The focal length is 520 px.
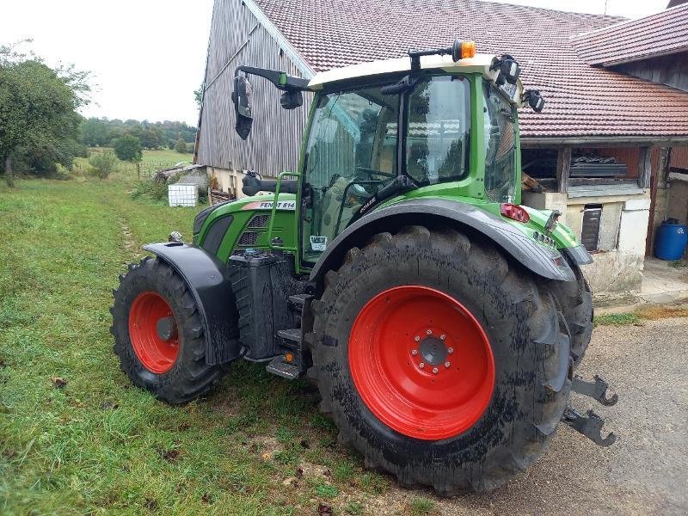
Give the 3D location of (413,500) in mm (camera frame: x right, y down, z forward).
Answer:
(373, 1307, 2809)

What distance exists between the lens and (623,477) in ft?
10.7

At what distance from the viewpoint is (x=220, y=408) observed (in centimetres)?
381

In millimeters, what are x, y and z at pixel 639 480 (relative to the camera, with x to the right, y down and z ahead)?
(1828, 1376, 3230)

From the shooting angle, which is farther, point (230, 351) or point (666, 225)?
point (666, 225)

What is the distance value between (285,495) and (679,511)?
7.24 feet

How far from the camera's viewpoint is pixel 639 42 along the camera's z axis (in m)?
11.0

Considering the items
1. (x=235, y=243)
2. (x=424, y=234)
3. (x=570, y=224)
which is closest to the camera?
(x=424, y=234)

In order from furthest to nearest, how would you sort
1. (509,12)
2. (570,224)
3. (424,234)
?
(509,12)
(570,224)
(424,234)

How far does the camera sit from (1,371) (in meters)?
4.01

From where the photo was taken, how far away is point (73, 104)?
23.8m

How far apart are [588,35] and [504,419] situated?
13.4 meters

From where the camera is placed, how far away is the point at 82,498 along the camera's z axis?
2.48m

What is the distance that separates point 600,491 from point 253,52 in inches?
485

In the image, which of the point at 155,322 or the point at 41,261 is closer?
the point at 155,322

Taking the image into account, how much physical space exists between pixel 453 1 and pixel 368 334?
15.2 metres

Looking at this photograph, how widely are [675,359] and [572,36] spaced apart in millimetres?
11103

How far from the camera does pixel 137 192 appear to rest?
71.5 ft

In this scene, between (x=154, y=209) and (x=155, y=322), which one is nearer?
(x=155, y=322)

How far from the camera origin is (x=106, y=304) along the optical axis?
243 inches

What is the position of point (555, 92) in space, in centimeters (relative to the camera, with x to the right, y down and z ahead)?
(369, -289, 912)

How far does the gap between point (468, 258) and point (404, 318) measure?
61 cm

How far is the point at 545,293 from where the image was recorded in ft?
8.84
